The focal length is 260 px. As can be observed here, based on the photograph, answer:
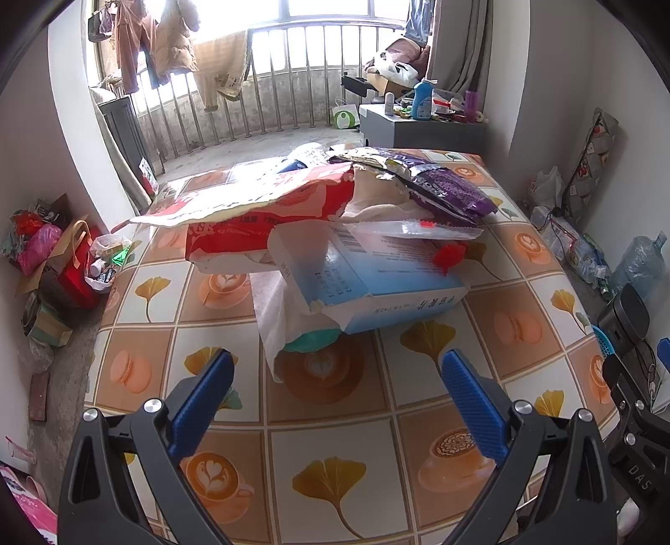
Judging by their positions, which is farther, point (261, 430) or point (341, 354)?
point (341, 354)

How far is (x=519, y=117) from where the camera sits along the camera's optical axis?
814 mm

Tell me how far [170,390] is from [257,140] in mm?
2239

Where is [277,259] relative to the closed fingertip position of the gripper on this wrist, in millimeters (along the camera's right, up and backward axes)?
(-34, 48, -21)

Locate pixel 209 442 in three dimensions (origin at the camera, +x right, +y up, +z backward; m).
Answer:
(-0.100, -0.127, -0.157)

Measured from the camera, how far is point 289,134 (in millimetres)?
1943

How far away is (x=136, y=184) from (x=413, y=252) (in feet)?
5.35

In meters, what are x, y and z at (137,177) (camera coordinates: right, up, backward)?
(-1.222, 0.646, -1.144)

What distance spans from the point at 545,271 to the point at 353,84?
1796mm

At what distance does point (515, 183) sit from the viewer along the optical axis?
3.616ft

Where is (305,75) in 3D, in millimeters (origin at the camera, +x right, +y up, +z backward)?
(-253, 1773, -1680)

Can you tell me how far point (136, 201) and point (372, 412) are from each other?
5.480 feet

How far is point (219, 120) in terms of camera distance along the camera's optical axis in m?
1.82

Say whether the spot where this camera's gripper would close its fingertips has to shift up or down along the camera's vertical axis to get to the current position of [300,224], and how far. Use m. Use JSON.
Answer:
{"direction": "up", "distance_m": 0.072}

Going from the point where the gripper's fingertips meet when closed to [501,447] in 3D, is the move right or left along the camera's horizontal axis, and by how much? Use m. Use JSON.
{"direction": "right", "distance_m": 0.049}

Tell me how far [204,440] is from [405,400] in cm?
16.3

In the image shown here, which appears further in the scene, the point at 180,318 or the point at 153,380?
the point at 180,318

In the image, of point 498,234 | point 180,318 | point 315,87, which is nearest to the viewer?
point 180,318

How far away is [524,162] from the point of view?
0.99 m

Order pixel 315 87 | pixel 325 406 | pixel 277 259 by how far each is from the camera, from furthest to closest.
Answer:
pixel 315 87 → pixel 325 406 → pixel 277 259

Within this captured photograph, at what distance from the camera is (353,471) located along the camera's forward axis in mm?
146

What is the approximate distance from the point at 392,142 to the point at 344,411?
1059 millimetres

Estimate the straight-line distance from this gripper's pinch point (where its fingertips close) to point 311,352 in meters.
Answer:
0.09

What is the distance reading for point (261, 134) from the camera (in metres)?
2.01

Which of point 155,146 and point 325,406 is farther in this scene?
point 155,146

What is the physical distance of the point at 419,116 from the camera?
0.89m

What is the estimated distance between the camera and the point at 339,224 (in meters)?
0.18
